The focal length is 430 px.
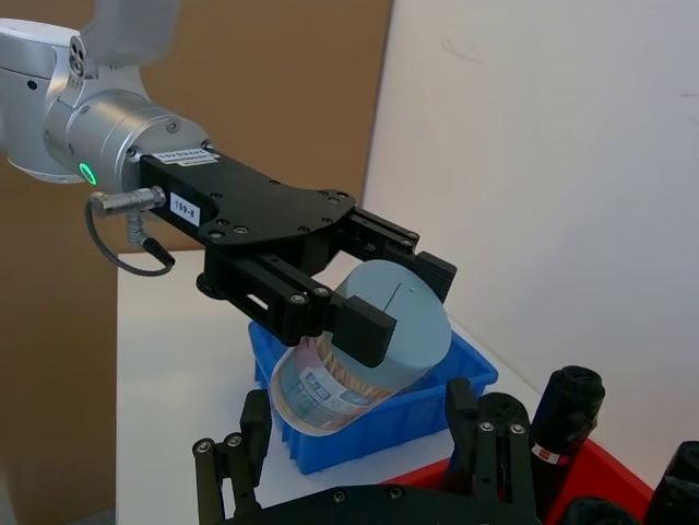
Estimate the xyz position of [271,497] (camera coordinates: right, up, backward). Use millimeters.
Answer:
(-68, -210, -384)

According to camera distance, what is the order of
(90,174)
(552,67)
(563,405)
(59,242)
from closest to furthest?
(90,174)
(563,405)
(552,67)
(59,242)

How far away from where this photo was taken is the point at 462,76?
64.0 cm

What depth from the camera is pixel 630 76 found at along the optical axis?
1.420 feet

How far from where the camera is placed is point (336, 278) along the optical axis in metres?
0.791

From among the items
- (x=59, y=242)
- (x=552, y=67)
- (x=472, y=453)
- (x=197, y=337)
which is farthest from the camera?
(x=59, y=242)

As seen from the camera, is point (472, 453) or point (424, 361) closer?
point (472, 453)

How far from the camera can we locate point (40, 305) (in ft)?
2.455

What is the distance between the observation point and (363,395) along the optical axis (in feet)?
0.534

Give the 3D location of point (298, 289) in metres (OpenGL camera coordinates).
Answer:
(-0.017, -0.009, -0.150)

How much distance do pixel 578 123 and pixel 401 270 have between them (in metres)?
0.418

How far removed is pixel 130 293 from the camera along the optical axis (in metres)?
0.647

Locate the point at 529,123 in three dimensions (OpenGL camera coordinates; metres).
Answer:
(0.231, 0.178, -0.544)

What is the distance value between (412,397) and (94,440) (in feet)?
2.724

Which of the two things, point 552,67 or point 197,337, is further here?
point 197,337

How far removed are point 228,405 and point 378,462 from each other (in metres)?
0.174

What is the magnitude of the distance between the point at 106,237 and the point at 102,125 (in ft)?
2.010

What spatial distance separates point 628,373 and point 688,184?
0.203m

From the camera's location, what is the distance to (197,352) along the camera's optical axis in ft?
1.800

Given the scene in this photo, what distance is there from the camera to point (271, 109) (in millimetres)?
777

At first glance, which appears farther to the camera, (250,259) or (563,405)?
(563,405)

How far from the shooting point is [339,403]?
169mm

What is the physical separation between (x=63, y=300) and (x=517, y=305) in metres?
0.758
